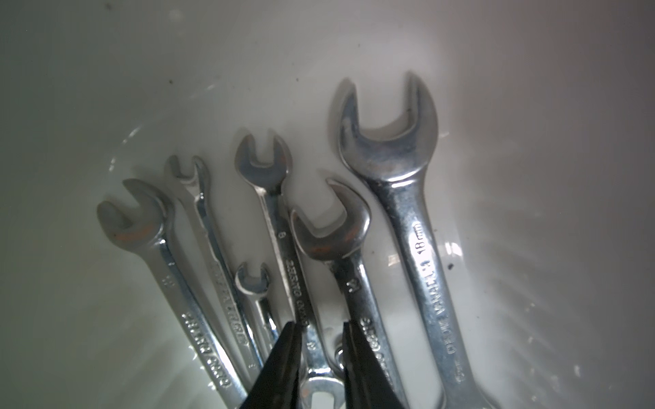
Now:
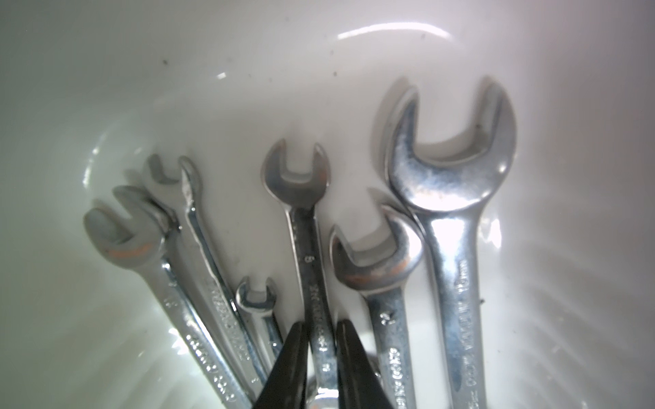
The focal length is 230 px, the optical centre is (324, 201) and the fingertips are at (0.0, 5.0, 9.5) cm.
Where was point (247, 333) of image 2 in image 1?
[245, 316]
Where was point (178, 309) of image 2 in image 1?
[175, 288]
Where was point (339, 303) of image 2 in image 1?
[315, 280]
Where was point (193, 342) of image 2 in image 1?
[188, 321]
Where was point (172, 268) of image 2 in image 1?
[170, 248]
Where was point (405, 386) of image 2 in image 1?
[385, 358]
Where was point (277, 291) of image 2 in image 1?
[270, 277]
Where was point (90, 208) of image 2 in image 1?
[102, 200]
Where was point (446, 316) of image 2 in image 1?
[415, 282]
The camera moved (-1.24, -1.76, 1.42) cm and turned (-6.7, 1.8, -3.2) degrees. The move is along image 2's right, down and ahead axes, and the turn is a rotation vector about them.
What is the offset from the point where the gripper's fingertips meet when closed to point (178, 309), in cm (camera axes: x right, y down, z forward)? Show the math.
In image 1: (175, 288)
Lens distortion: small
With the camera's turn undone = (175, 288) rotated by (6.7, -1.8, 3.2) degrees = (166, 252)
Shift in y = 252 - 309 = -57 px
Pixels from centre = 252 - 201 = 51 px
Depth = (focal length · move down - pixels from centre · move ahead) / shift = (230 · (-1.76) - 51 · 1.42) / (-57) = (-404.8 - 72.42) / (-57) = -477.22 / (-57) = 8.4 cm
Right of the camera ≈ -5.3 cm
Down from the camera ≈ 3.7 cm
Offset = (right, down, depth) - fingertips = (-5.3, 3.7, 8.4) - (0.0, 5.0, 9.5) = (-5.3, -1.3, -1.1) cm
Between the fingers? no
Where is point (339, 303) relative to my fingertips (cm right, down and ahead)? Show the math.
In image 1: (315, 280)
Lens distortion: small
With the camera's turn undone = (315, 280) rotated by (6.7, -1.8, 3.2) degrees = (305, 250)
Shift in y = 250 - 303 = -53 px
Pixels from centre = 250 - 201 = 49 px
Depth = (focal length · move down - pixels from centre · move ahead) / shift = (230 · (-1.76) - 49 · 1.42) / (-53) = (-404.8 - 69.58) / (-53) = -474.38 / (-53) = 9.0 cm
Right of the camera ≈ 0.6 cm
Down from the camera ≈ 3.7 cm
Offset = (right, down, depth) - fingertips = (0.6, 3.7, 9.0) - (0.0, 5.0, 9.5) = (0.6, -1.3, -0.5) cm
Between the fingers? maybe
